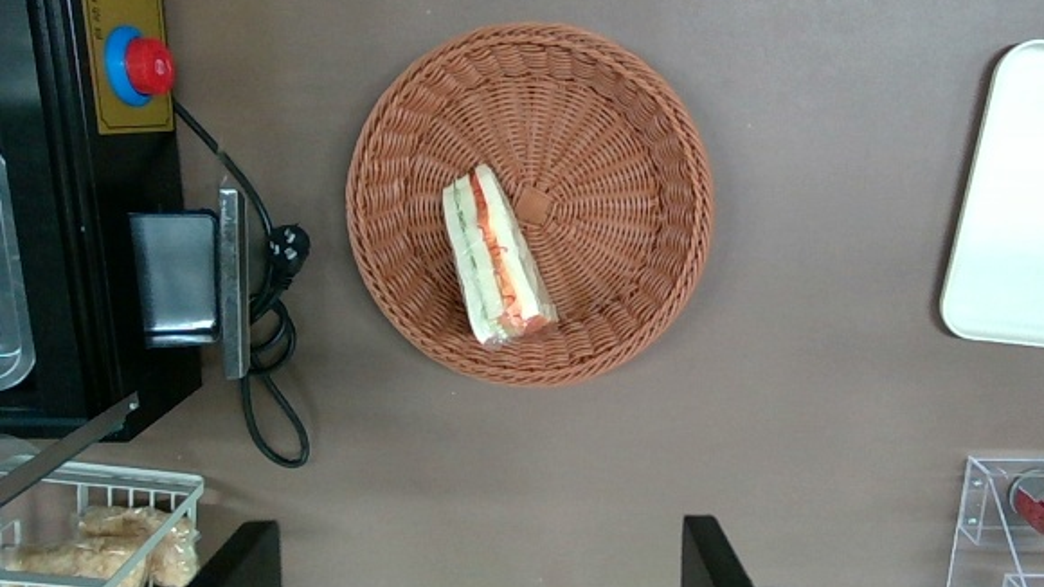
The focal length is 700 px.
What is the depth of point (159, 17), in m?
0.549
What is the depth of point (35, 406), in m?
0.496
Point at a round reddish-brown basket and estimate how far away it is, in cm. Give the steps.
Location: (612, 139)
Opposite edges: (346, 204), (711, 204)
Size in the image = 711 - 346 = 365 px
Physical size ~ 29.0 cm
Distance from the camera = focal length * physical size / size in the image = 700 * 29.0 / 365 = 55.6 cm
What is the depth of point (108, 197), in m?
0.495
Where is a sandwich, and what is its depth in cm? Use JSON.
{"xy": [495, 256], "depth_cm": 52.5}
